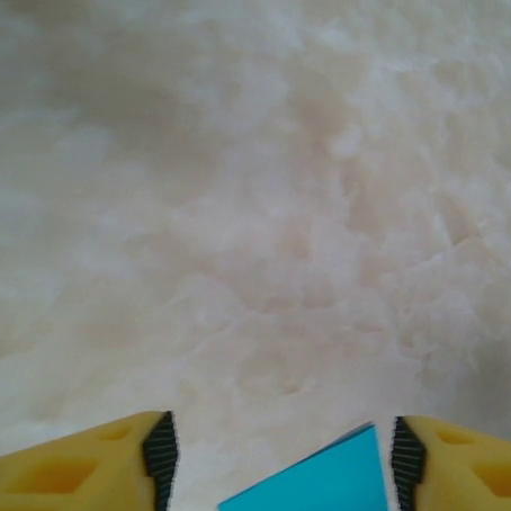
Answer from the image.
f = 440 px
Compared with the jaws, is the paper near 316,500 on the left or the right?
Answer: right
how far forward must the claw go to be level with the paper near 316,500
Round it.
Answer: 0.09 m
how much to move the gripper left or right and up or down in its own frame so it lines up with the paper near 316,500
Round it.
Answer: right by 0.02 m and down by 0.14 m
